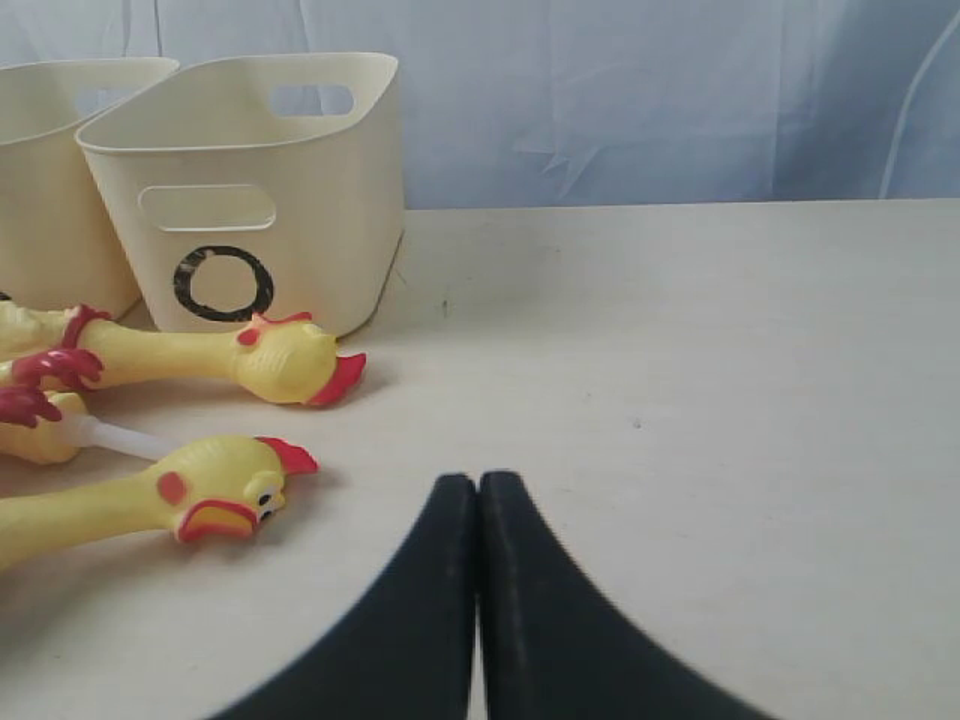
how far is the smaller chicken at [218, 486] away from the gripper tips
Answer in cm. Round it.
Answer:
25 cm
